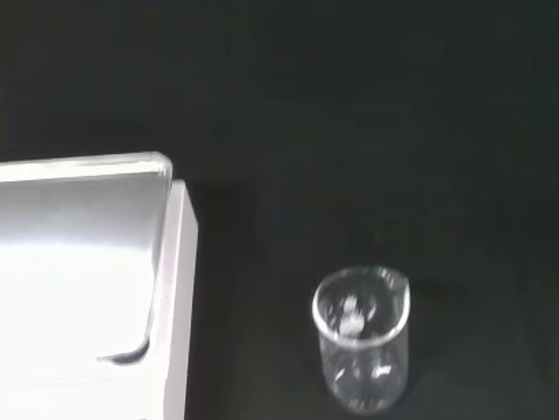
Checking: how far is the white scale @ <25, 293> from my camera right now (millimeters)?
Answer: 498
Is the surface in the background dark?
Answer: Yes, it is.
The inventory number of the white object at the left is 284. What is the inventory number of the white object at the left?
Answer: 284
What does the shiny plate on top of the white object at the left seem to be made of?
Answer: It seems to be made of metal.
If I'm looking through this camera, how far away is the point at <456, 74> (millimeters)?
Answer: 702
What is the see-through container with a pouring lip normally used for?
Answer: It is used for holding, mixing and pouring liquids.
